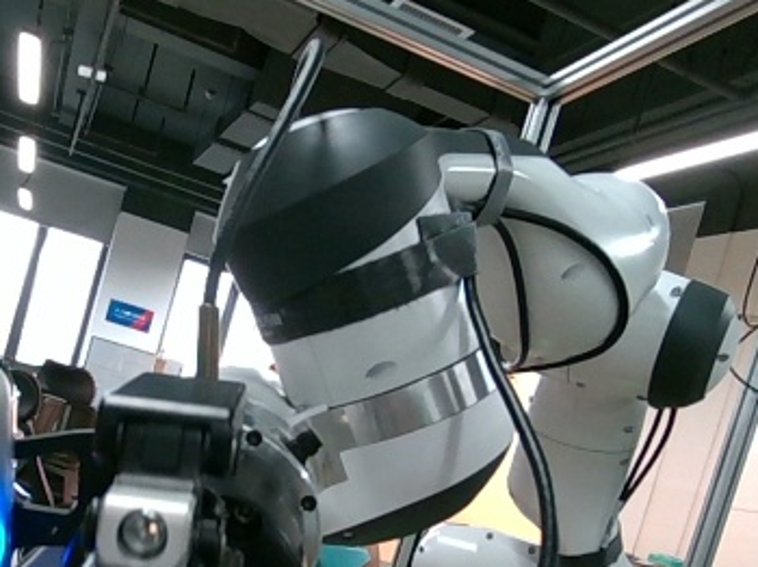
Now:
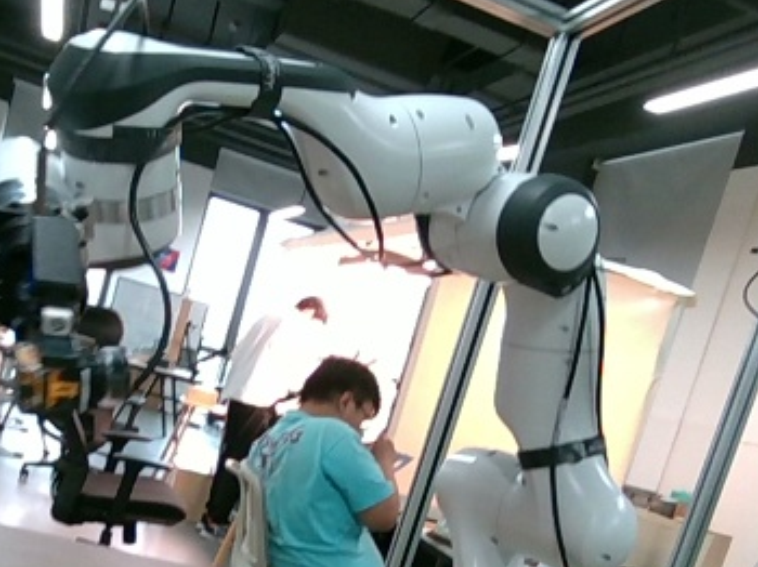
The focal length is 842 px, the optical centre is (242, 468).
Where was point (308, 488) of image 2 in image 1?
hidden
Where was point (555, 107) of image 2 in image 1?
hidden
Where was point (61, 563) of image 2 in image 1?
out of view
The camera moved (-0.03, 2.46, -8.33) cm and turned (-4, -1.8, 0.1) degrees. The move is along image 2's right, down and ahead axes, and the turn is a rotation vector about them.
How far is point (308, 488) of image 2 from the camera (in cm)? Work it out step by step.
Match in image 1: hidden, so can't triangulate
Depth by eye: about 235.6 cm
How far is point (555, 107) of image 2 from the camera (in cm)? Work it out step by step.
Match in image 1: hidden, so can't triangulate
Depth by eye: about 155.0 cm
